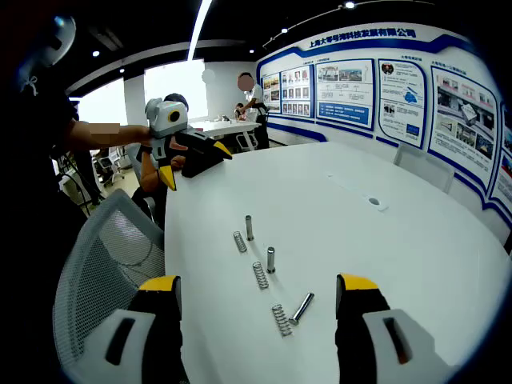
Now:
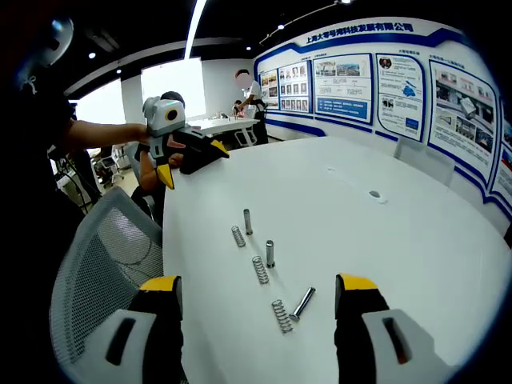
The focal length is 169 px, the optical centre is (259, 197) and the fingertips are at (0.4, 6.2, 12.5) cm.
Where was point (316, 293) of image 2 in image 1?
[315, 298]
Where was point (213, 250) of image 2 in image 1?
[214, 253]
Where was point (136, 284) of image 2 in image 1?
[136, 285]
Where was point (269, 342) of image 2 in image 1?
[268, 344]
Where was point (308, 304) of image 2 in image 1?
[307, 308]
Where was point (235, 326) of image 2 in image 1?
[236, 329]
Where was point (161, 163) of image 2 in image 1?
[163, 164]
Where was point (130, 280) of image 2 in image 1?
[130, 281]
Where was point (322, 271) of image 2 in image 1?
[322, 275]
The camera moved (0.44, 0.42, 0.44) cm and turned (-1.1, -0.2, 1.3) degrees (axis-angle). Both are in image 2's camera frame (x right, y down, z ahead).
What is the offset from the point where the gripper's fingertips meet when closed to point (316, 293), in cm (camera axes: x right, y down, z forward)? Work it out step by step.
Same point in image 1: (315, 298)
Lens distortion: too large to triangulate
Estimated depth ≈ 22.1 cm
Right of the camera ≈ 8.8 cm
Down from the camera ≈ 14.9 cm
Offset = (right, down, depth) - fingertips = (8.8, 14.9, 22.1) - (0.4, 6.2, 12.5) = (8.4, 8.7, 9.6) cm
Between the fingers? no
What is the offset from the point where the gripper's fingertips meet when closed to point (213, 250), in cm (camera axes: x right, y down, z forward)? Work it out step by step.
Same point in image 1: (214, 253)
Lens distortion: small
Without the rotation = (214, 253) rotated by (1.1, 0.2, -1.3) degrees = (216, 250)
Parallax in x = 216 - 213 = 3 px, too small to triangulate
Estimated depth ≈ 31.4 cm
Right of the camera ≈ -9.1 cm
Down from the camera ≈ 10.4 cm
Offset = (right, down, depth) - fingertips = (-9.1, 10.4, 31.4) - (0.4, 6.2, 12.5) = (-9.5, 4.2, 18.9) cm
Between the fingers? no
